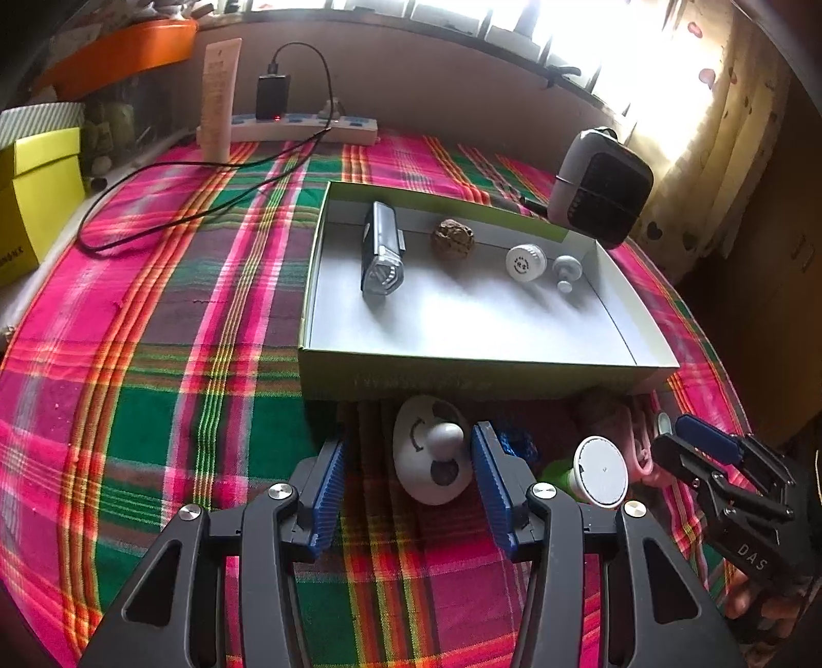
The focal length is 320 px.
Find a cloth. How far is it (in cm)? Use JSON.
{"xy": [149, 379], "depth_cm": 11.4}
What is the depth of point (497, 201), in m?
0.31
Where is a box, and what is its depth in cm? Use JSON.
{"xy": [461, 330], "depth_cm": 17.8}
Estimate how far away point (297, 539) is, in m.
0.07
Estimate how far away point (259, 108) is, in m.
0.29
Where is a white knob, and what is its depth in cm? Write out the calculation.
Position in the image: (446, 437)
Edges: (428, 448), (463, 433)
Span in pixels = sqrt((463 - 428)^2 + (448 - 433)^2) = 38 px
Physical span ≈ 1.4 cm
Depth = focal length * physical span / span in pixels = 320 * 1.4 / 38 = 11.8 cm
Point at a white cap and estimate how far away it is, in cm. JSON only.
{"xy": [526, 260], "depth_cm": 21.2}
